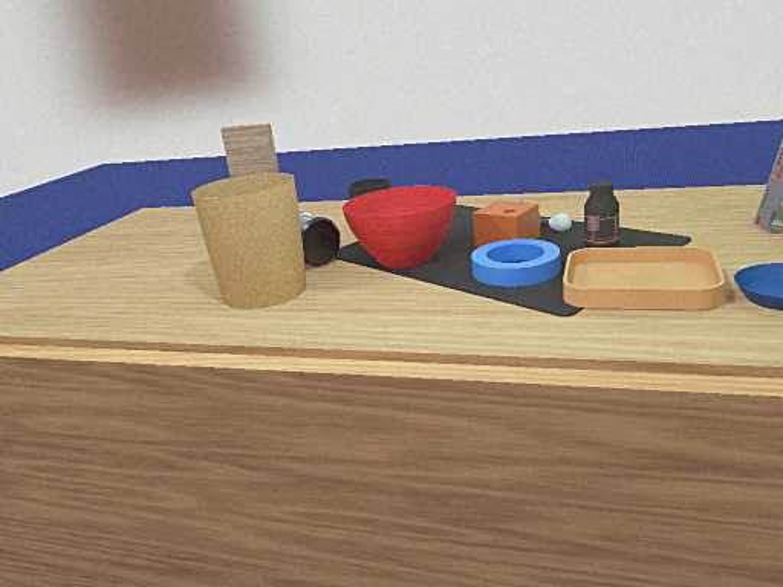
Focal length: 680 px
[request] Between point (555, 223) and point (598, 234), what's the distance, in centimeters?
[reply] 11.9
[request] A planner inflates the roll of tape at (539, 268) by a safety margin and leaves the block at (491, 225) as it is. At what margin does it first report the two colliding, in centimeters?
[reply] 1.6
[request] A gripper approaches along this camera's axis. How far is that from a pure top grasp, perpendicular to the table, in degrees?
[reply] 68
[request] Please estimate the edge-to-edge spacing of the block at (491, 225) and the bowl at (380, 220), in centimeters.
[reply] 3.2
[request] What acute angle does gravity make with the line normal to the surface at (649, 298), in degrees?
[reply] 90
